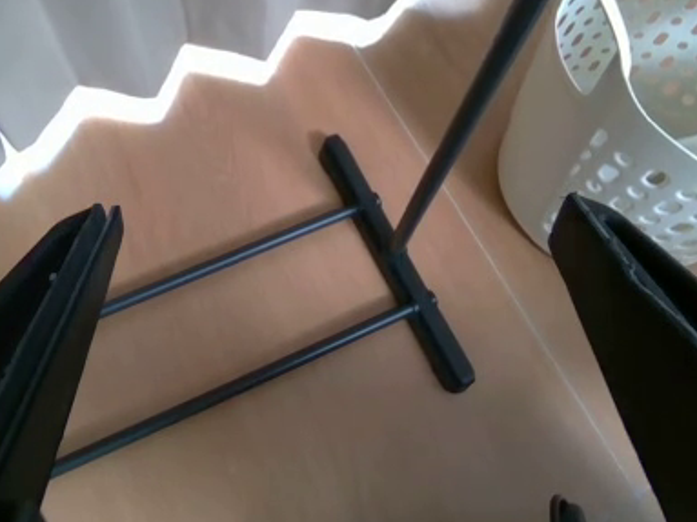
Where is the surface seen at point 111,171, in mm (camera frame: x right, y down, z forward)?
(-356, -134, 862)

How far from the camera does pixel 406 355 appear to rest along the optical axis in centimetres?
81.4

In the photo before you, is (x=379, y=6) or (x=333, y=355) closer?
(x=333, y=355)

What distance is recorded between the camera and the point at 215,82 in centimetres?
94.9

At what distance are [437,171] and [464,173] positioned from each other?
32.6 centimetres

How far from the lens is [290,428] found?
758 mm

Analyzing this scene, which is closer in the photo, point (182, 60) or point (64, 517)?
point (64, 517)

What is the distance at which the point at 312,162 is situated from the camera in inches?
35.96

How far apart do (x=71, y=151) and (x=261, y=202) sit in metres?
0.300

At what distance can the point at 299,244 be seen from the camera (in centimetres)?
85.6

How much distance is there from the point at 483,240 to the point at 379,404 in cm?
28.9

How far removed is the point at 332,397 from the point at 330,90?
1.624ft

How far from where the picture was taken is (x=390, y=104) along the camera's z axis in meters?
0.976

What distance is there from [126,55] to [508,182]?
562mm

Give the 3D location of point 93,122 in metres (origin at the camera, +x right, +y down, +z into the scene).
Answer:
(-0.398, -0.215, 0.889)

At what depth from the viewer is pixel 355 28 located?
1018 millimetres

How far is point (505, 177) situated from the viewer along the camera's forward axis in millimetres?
883

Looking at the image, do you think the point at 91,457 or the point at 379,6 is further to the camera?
the point at 379,6

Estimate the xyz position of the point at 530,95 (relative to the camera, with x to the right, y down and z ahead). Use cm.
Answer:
(21.8, -20.2, 74.5)

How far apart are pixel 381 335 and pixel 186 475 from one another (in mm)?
308

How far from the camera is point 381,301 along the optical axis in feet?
2.754
